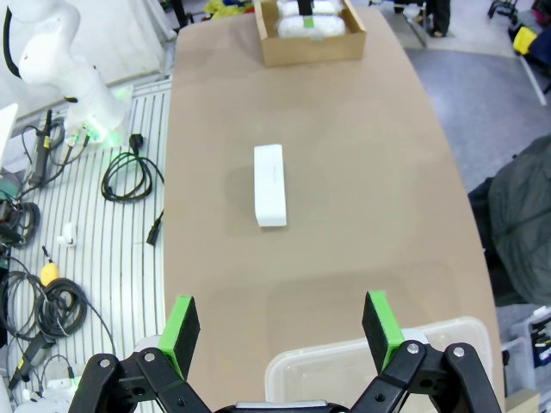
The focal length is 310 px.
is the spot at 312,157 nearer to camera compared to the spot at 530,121 yes
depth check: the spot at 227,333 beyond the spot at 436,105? no
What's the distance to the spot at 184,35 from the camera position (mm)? 771 mm
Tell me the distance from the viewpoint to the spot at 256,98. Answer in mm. 661 mm
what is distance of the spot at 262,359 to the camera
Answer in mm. 474 mm
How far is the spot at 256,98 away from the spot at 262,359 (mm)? 524 mm
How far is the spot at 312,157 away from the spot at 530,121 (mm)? 2187 mm
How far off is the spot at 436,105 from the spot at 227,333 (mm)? 1898 mm
